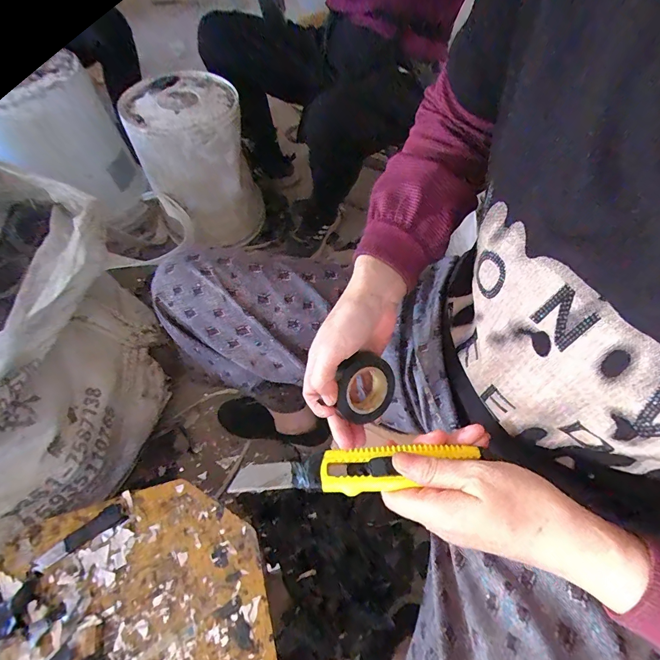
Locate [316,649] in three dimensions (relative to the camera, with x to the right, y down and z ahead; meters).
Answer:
(-0.022, 0.513, 0.577)

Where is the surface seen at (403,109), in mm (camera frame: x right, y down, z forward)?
(191, -578, 925)

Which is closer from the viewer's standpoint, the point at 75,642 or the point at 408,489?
the point at 408,489

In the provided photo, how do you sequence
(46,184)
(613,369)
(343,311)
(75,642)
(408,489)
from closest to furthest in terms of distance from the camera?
1. (613,369)
2. (408,489)
3. (343,311)
4. (75,642)
5. (46,184)

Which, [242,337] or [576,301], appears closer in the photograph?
[576,301]

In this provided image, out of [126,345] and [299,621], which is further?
[126,345]

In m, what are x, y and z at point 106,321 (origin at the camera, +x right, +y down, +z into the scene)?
(-0.446, -0.018, 0.710)

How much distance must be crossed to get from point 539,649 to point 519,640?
0.046ft

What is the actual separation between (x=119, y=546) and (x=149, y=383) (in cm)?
36.2

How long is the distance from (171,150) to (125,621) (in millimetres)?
831

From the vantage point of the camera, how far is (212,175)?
0.84m

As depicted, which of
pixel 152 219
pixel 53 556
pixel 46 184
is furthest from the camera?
pixel 152 219

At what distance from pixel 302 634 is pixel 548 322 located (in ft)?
2.12

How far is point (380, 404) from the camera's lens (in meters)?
0.33

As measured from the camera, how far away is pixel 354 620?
0.59 metres

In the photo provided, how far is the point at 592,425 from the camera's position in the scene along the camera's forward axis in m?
0.20

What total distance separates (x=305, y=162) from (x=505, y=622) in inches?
49.78

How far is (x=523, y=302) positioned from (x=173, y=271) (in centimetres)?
36.3

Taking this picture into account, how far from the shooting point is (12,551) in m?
0.44

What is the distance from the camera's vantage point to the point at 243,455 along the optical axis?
2.494 ft

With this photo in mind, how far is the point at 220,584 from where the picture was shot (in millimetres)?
421

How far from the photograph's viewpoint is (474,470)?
224mm

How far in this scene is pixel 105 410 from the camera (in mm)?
633
